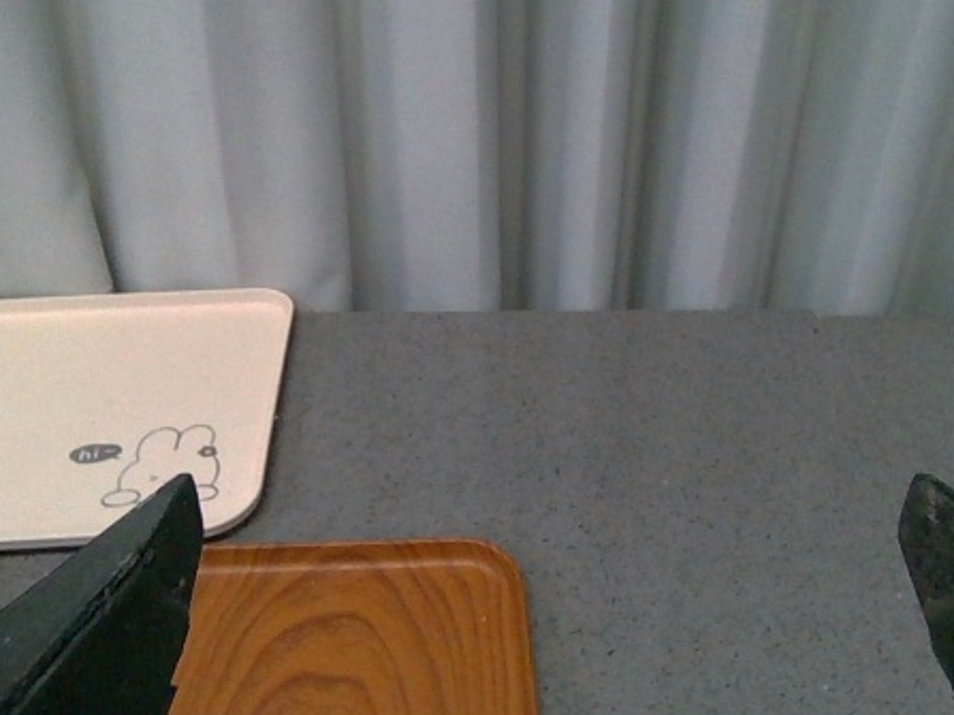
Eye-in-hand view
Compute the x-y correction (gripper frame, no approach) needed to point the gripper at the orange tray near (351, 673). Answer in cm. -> 6.2 to the left, then 27.9 down
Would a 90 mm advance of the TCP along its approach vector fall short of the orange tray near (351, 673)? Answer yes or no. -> yes
